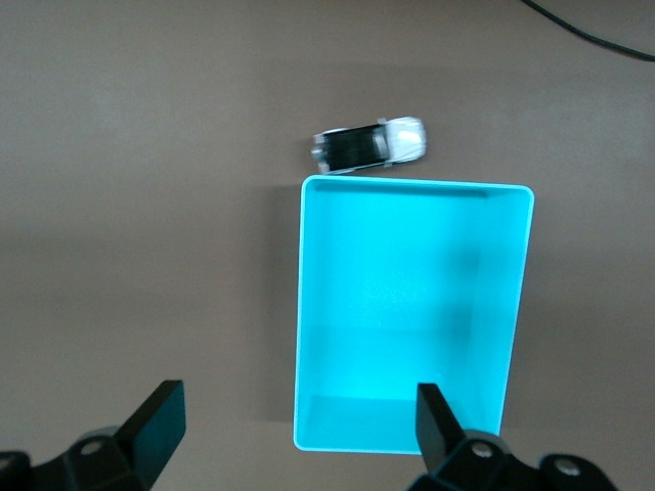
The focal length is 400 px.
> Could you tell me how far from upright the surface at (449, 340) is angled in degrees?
Roughly 89 deg.
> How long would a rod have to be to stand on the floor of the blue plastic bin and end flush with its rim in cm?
Roughly 9 cm.
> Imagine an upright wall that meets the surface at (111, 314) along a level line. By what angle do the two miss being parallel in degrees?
Roughly 90 deg.
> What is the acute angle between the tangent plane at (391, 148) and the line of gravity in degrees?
Roughly 88 deg.
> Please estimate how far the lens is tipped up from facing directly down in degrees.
Roughly 9 deg.
